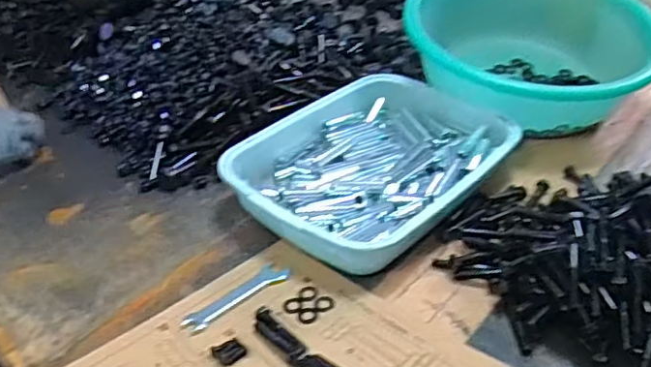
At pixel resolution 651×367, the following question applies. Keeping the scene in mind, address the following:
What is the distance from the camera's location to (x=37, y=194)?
770 mm

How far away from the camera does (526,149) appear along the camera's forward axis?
790 millimetres

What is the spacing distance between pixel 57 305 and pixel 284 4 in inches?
33.19

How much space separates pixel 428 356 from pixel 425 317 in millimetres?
71

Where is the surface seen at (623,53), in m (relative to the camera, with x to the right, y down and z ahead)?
(0.432, -0.188, 0.870)

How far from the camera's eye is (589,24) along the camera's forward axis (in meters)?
0.910

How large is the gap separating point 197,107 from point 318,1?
57.3 centimetres

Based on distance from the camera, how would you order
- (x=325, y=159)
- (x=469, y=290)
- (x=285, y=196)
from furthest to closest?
(x=325, y=159)
(x=285, y=196)
(x=469, y=290)

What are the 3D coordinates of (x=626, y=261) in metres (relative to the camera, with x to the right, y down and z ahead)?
(0.254, 0.066, 0.506)

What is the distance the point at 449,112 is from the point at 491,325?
0.328 meters

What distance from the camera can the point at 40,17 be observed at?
1.088 m

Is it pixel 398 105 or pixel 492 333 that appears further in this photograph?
pixel 398 105

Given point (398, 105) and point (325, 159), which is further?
point (398, 105)

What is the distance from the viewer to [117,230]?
685 mm

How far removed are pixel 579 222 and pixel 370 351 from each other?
0.728 ft

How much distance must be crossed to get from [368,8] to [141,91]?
23.06 inches

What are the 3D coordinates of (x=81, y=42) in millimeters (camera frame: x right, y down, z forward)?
(-412, -239, 1031)

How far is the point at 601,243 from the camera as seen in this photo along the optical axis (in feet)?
1.696

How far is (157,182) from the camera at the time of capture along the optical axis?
0.741m

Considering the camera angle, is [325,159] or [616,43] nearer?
[325,159]

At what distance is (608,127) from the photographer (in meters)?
0.850

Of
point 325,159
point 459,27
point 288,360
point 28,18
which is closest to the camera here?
point 288,360

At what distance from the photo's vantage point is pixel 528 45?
3.131 ft
